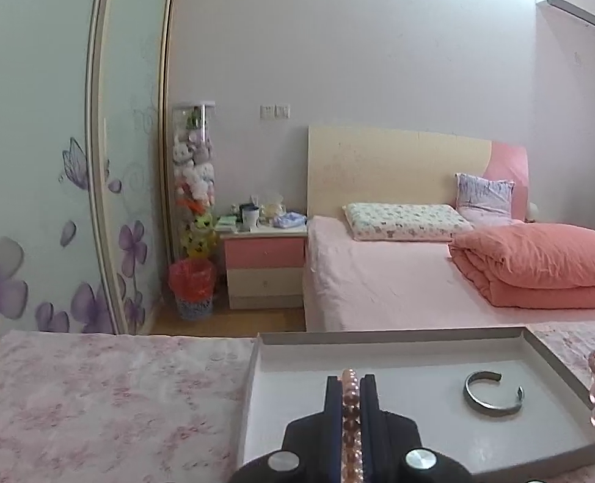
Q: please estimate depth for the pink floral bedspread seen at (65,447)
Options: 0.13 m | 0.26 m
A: 0.26 m
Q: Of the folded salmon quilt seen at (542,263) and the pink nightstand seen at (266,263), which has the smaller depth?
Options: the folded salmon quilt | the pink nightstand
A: the folded salmon quilt
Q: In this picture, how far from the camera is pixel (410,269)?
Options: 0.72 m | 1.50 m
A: 1.50 m
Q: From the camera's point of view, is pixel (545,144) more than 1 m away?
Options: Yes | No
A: Yes
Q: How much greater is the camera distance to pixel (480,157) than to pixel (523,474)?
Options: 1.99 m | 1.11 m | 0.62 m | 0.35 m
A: 1.99 m
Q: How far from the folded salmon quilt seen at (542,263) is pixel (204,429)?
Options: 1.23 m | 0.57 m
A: 1.23 m
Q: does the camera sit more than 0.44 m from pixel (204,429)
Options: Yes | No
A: No
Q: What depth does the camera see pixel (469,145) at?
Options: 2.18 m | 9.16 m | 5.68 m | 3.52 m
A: 2.18 m
